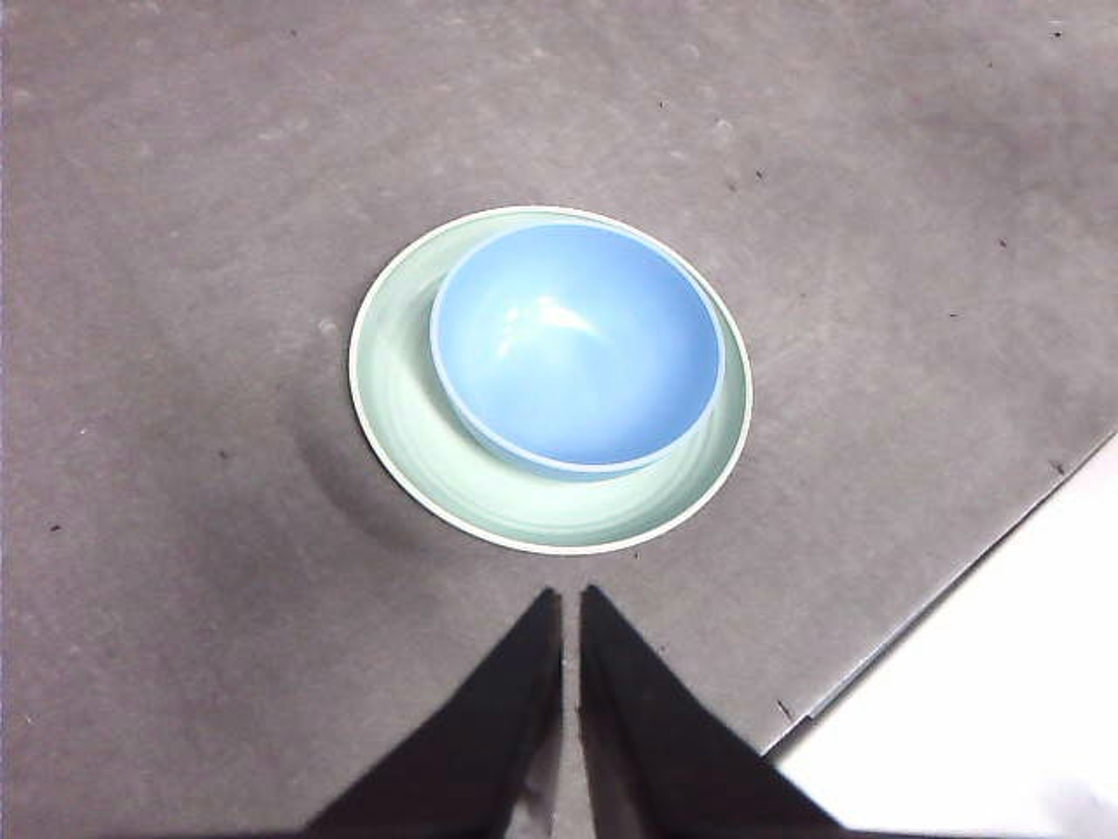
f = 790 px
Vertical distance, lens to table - 355 millimeters
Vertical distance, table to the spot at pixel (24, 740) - 0 millimeters
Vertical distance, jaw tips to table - 234 millimeters
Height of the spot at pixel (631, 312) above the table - 22 millimeters
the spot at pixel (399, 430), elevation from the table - 15 millimeters
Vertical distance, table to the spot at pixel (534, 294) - 18 millimeters
